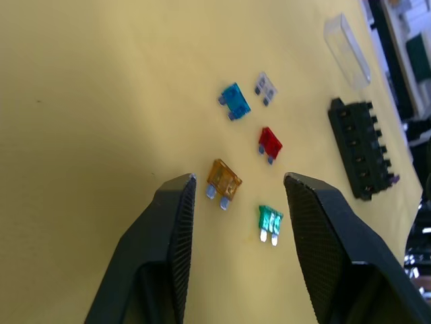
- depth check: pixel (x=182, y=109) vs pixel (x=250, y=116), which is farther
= pixel (x=250, y=116)
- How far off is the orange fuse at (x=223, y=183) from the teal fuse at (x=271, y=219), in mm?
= 38
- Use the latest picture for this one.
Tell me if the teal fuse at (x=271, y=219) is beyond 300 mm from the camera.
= nope
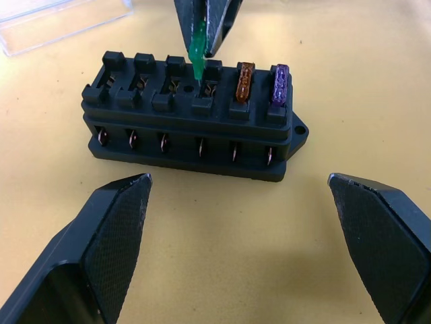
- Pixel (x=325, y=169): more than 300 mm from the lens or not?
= nope
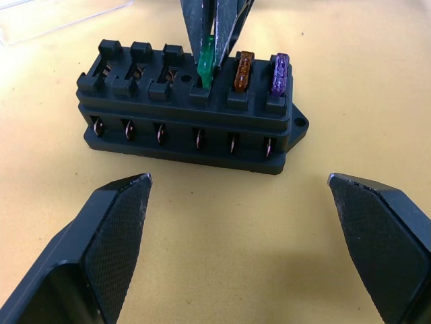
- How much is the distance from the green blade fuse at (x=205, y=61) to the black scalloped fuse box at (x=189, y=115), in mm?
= 21
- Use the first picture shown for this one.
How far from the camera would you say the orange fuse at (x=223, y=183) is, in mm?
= 132
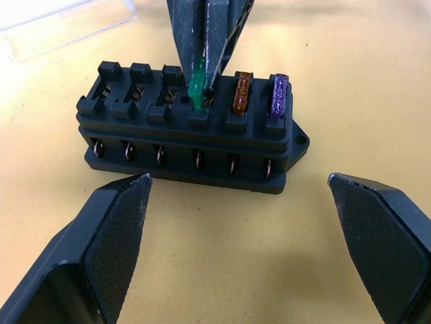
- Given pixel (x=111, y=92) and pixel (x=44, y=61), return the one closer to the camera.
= pixel (x=111, y=92)
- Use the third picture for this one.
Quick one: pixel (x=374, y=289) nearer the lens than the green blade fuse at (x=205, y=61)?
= yep
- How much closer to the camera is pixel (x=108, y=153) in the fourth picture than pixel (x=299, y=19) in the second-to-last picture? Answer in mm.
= 51
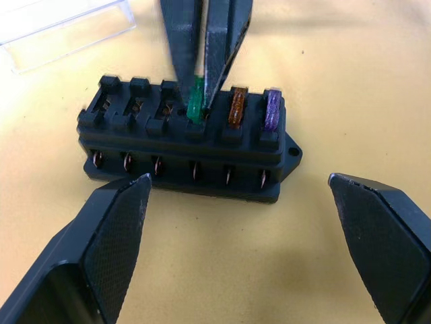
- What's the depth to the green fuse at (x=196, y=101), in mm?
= 104
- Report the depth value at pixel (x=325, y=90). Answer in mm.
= 155
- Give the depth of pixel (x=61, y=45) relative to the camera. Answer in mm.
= 195
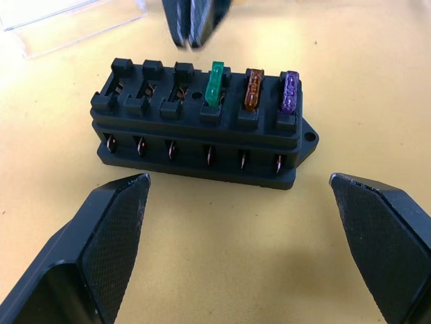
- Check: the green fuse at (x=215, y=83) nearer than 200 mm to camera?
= yep
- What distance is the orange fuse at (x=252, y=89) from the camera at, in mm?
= 107
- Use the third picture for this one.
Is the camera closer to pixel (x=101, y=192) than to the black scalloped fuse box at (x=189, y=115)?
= yep
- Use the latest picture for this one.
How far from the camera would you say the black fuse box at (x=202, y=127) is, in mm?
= 106
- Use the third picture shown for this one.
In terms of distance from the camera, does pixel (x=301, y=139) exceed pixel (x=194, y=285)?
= yep
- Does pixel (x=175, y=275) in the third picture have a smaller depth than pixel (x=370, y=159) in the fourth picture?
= yep
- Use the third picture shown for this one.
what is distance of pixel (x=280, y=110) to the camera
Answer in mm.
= 99
